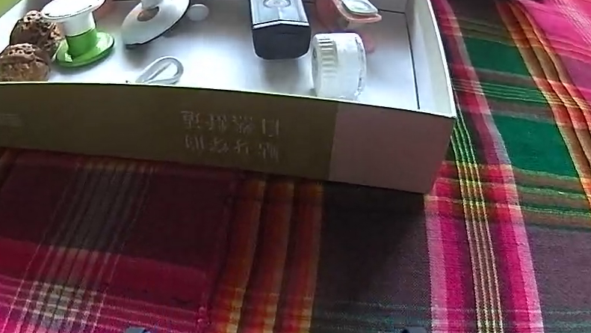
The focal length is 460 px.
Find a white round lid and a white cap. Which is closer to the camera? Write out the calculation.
White round lid: at (155, 14), depth ≈ 20.6 cm
White cap: at (338, 63), depth ≈ 16.9 cm
Comparison: 16.9 < 20.6
Closer: white cap
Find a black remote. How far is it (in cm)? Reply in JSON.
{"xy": [275, 14], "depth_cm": 19.5}
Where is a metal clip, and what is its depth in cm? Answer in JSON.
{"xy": [159, 68], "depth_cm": 20.6}
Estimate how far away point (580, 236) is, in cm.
14.6
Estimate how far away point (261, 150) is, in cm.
15.3
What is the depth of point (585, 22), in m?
0.268
